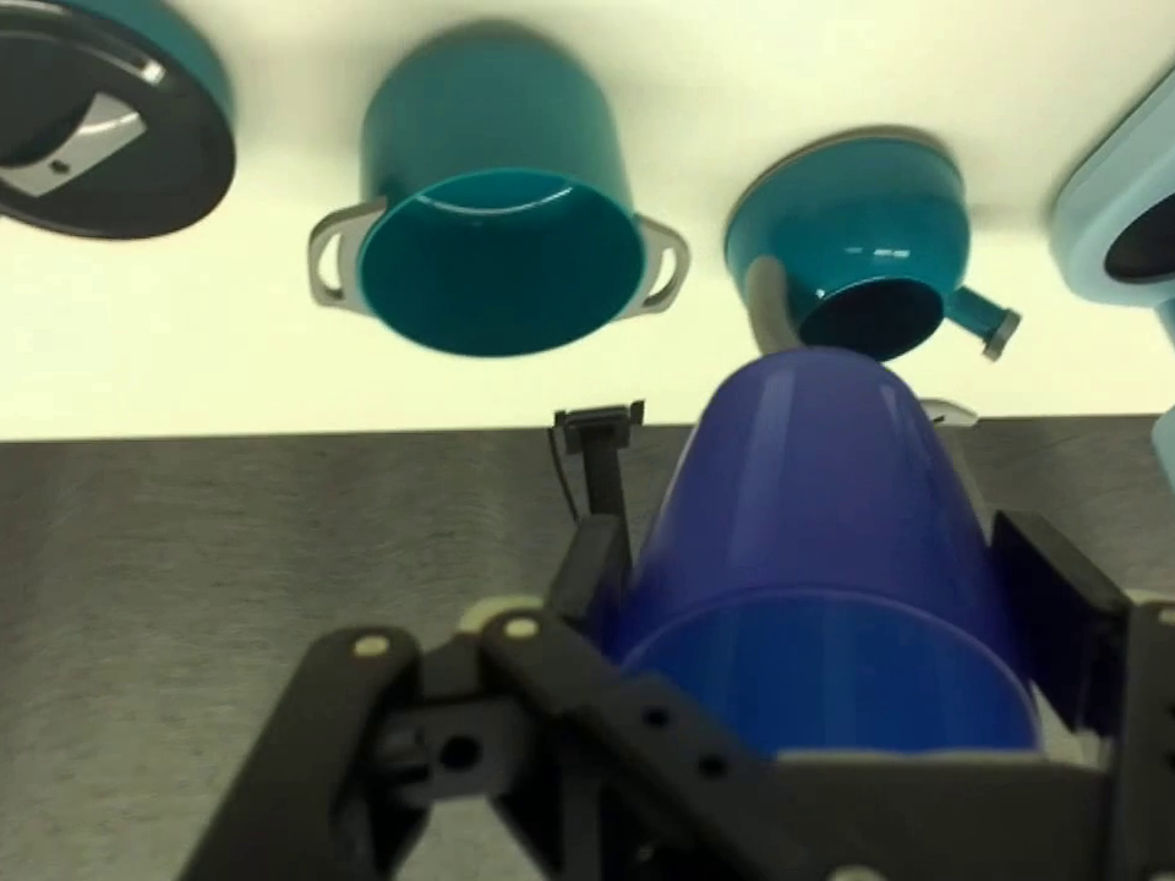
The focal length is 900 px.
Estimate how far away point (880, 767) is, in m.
0.094
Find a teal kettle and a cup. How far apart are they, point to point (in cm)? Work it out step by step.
Teal kettle: at (858, 226), depth: about 41.9 cm
Cup: at (818, 491), depth: about 14.7 cm
Gap in the image plane: about 13.4 cm
Depth gap = 41.9 - 14.7 = 27.2 cm
Total distance = sqrt(gap in the image plane^2 + depth gap^2) = sqrt(13.4^2 + 27.2^2) = 30.3 cm
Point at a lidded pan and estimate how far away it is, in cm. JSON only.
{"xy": [56, 118], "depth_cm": 32.3}
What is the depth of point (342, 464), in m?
0.867
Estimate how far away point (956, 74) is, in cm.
40.5
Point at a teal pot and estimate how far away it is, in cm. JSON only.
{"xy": [506, 262], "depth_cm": 42.1}
